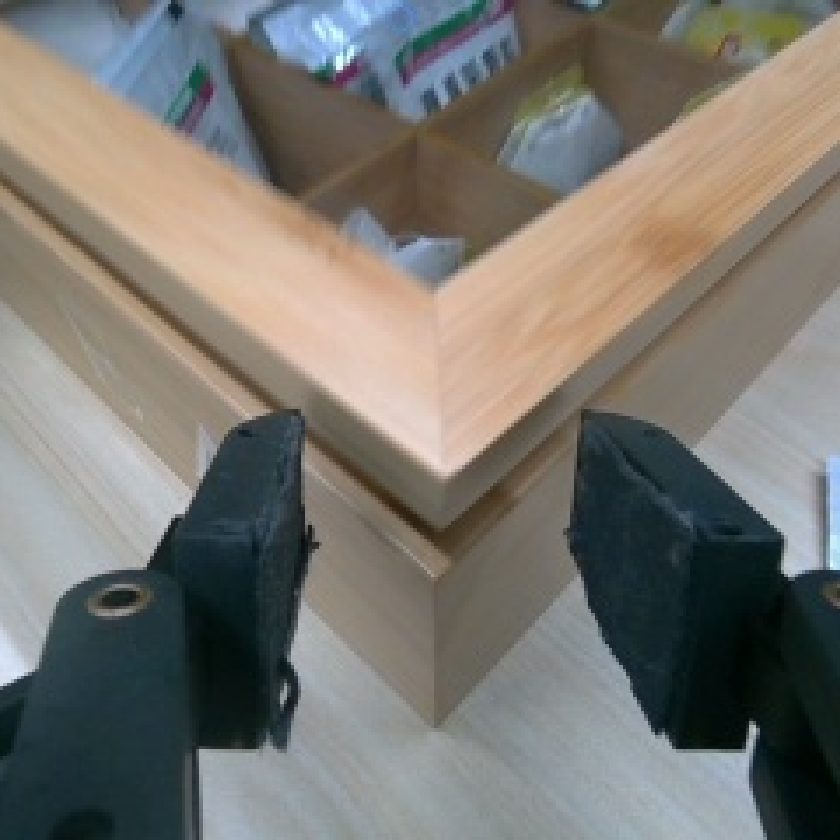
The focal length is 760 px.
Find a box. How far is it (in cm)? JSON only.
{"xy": [187, 278], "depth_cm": 10.3}
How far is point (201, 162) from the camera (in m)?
0.130
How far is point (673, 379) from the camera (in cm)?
14.2
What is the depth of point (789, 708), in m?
0.067
